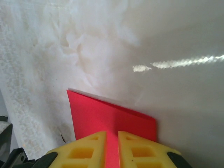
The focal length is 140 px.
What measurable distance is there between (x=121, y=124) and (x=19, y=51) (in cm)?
21.1

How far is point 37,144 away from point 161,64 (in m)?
0.315

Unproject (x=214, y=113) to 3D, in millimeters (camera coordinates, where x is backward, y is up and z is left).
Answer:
(-53, -11, -40)

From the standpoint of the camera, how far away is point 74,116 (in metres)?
0.133

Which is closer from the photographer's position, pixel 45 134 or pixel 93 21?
pixel 93 21

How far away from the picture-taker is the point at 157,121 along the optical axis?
0.234ft

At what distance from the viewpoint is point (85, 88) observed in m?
0.110

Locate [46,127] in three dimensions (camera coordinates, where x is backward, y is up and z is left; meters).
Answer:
(-0.210, -0.064, 0.101)

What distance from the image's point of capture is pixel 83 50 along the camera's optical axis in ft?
0.328

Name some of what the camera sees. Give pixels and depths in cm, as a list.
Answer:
- paper (101, 113): 10.1 cm

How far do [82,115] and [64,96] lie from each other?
0.031 meters

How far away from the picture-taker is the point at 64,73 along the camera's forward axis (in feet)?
0.420

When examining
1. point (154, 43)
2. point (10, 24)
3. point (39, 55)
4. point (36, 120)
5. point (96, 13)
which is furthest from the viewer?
point (36, 120)

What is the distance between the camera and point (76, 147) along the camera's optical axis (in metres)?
0.069

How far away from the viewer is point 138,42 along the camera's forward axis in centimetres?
6.8

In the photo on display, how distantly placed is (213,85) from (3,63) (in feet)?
1.371

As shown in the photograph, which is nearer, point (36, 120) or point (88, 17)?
point (88, 17)

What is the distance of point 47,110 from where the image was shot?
188 mm
